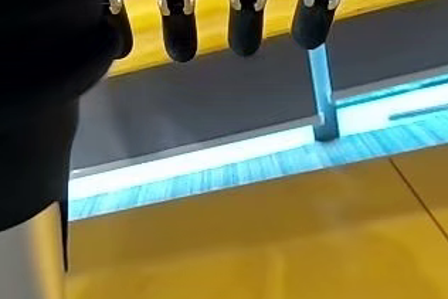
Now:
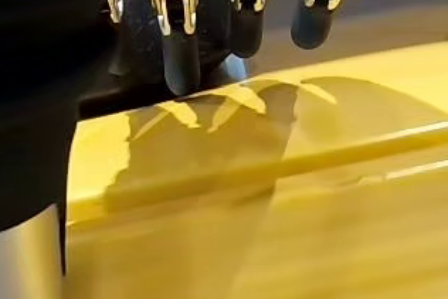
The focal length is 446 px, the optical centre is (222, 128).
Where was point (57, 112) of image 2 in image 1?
on the gripper
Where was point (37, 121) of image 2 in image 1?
on the gripper
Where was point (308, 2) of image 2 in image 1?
on the gripper
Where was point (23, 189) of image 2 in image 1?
on the gripper
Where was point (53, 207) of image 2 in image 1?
on the gripper
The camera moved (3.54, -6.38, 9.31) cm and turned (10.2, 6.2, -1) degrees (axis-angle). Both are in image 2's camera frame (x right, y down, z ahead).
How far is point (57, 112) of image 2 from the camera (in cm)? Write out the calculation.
In image 1: it moves with the camera, so can't triangulate
Estimated depth ≈ 6.0 cm
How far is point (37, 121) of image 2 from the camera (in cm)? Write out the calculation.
In image 1: it moves with the camera, so can't triangulate
Estimated depth ≈ 5.9 cm
